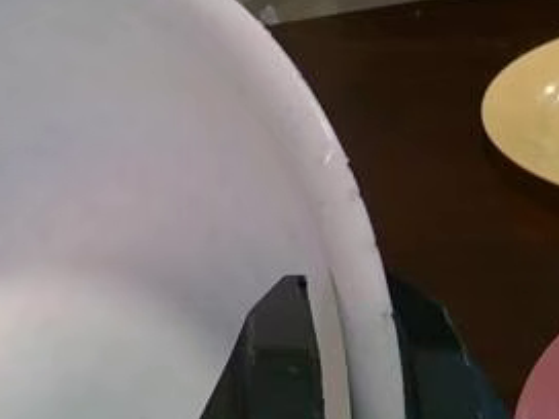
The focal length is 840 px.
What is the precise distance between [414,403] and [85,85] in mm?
79

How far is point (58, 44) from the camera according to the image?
129 millimetres

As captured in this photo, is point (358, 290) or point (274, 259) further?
point (274, 259)

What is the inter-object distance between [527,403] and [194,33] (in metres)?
0.206

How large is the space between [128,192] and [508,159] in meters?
0.328

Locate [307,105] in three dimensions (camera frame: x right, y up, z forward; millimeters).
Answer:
(3, 11, 86)

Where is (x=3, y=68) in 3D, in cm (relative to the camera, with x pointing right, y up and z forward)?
(-4.6, 2.4, 13.6)

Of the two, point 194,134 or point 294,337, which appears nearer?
point 294,337

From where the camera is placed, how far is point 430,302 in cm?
8.8

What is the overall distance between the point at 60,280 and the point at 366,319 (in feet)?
0.279

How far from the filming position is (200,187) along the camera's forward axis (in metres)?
0.126

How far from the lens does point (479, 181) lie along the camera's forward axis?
42.2 cm

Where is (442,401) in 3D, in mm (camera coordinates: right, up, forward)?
(15, -17, 76)

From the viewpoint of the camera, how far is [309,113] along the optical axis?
0.279 ft

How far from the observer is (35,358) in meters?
0.146

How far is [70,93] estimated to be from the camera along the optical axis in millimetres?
134

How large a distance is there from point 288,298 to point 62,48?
6.4 cm

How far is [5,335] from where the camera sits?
14.9 cm

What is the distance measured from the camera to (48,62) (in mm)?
132
